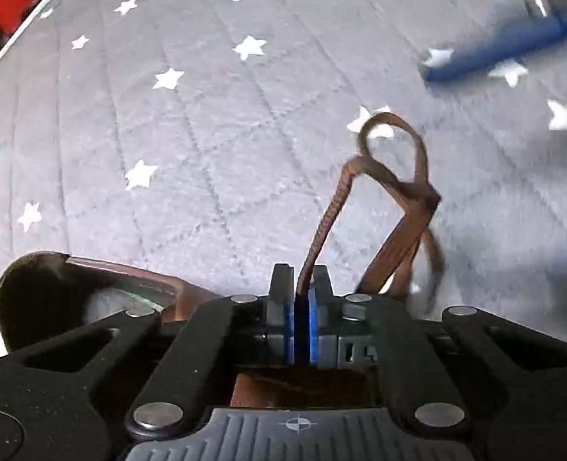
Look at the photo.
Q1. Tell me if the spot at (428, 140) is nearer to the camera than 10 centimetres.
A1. no

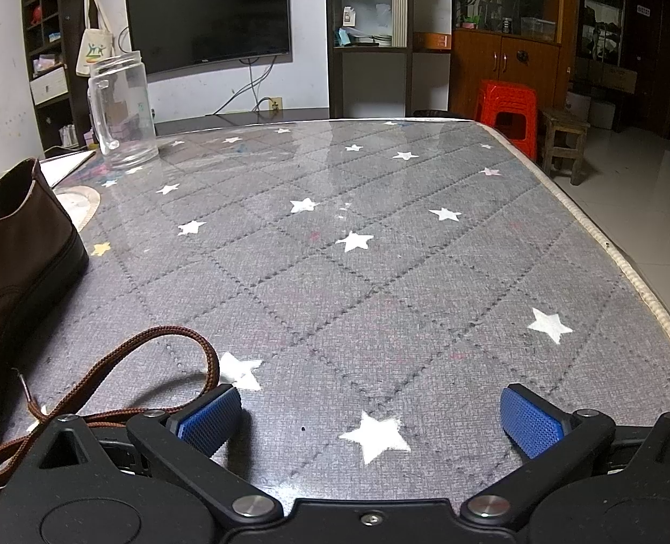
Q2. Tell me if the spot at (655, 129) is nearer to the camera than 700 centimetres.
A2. yes

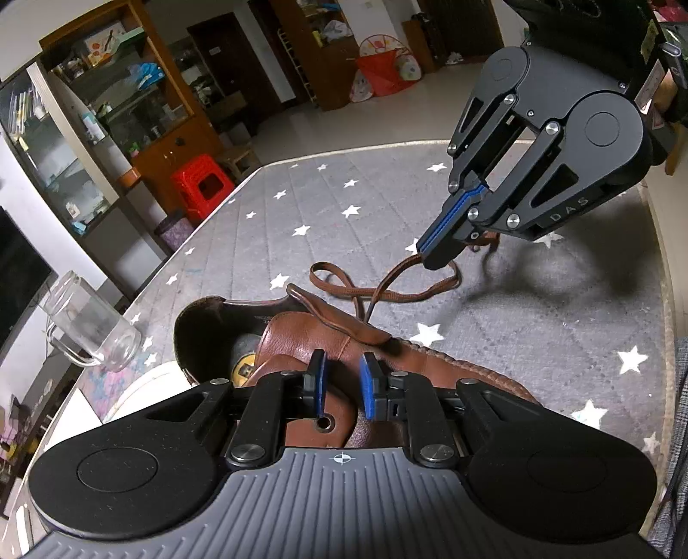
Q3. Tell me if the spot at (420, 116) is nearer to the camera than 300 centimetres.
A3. yes

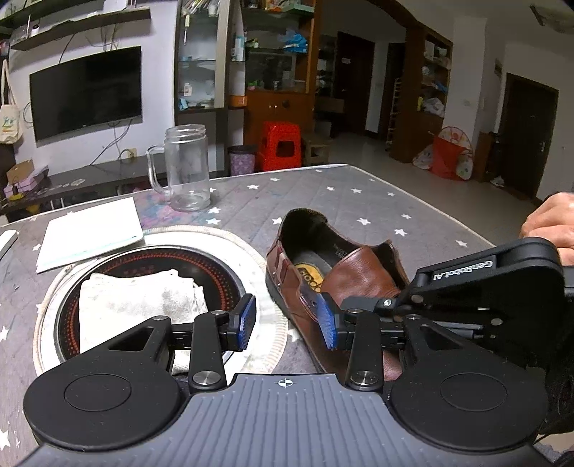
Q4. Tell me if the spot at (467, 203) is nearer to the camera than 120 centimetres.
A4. no

